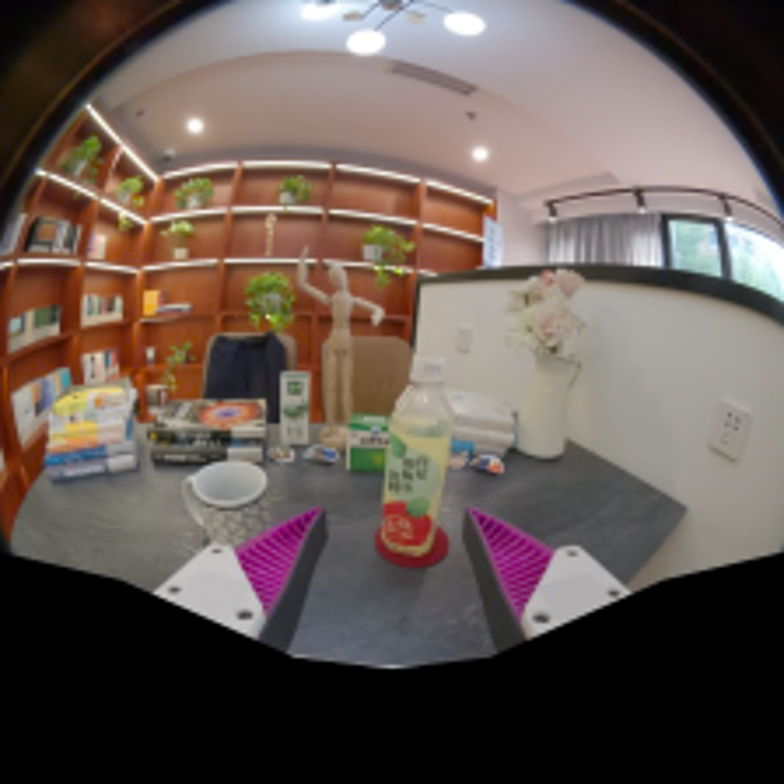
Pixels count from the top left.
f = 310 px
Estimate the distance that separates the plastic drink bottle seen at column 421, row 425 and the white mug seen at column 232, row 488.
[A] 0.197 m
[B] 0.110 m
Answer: [A]
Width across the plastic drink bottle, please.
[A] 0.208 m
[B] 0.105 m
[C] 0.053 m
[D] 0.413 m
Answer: [C]
